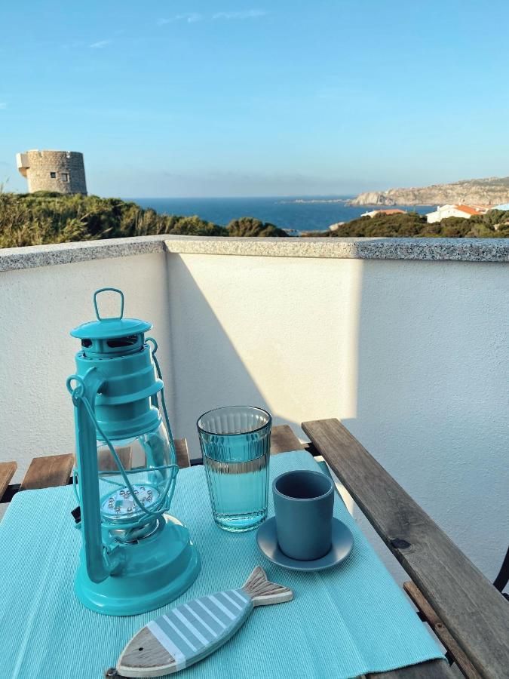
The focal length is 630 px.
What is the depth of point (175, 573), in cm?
55.0
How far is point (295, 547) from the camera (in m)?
0.565
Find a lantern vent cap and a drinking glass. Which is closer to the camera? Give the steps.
Lantern vent cap: pixel (110, 323), depth ~ 52.3 cm
Drinking glass: pixel (236, 465), depth ~ 61.5 cm
Comparison: 52.3 < 61.5
Closer: lantern vent cap
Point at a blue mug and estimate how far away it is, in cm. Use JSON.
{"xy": [304, 514], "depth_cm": 55.2}
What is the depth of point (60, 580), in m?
0.562
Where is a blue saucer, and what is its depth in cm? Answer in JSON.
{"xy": [296, 565], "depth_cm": 55.8}
